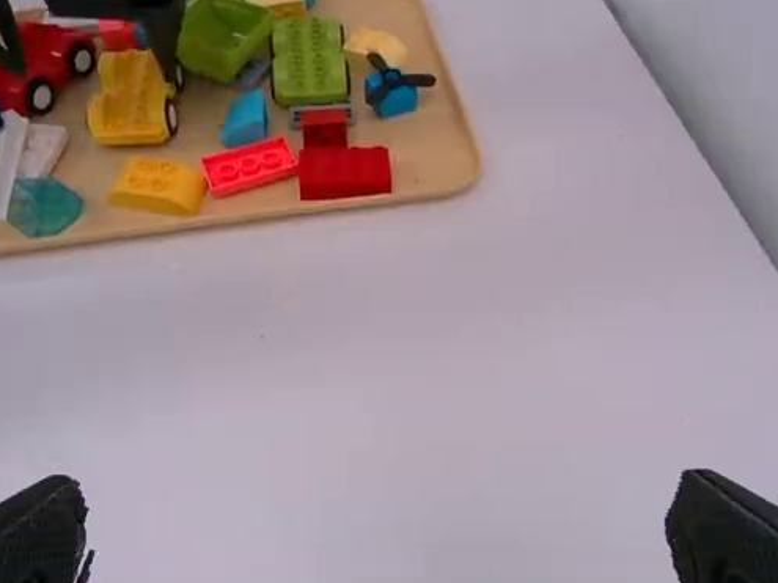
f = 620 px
* **the yellow block at pixel (164, 187) width (real) (cm):** 3.7
* **the pink-red block at pixel (252, 165) length (cm):** 6.4
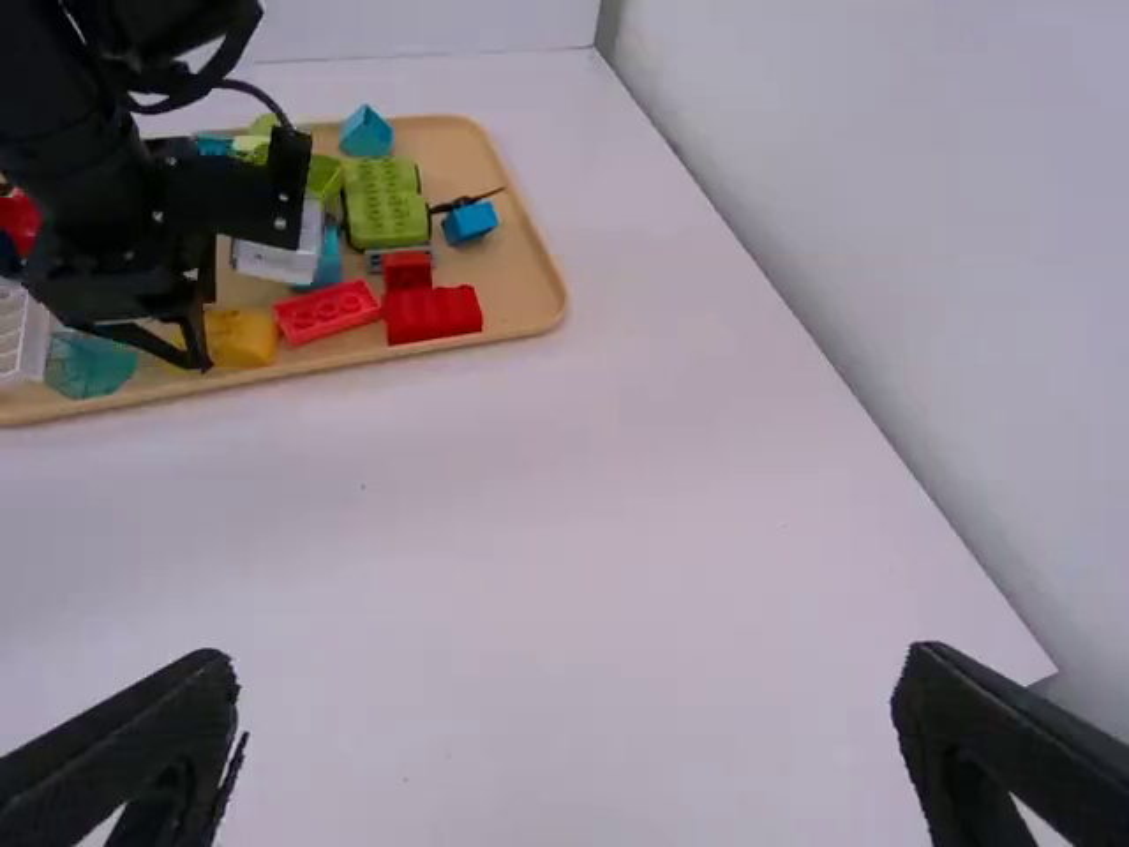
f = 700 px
* **the red block at pixel (343, 307) length (cm):** 6.4
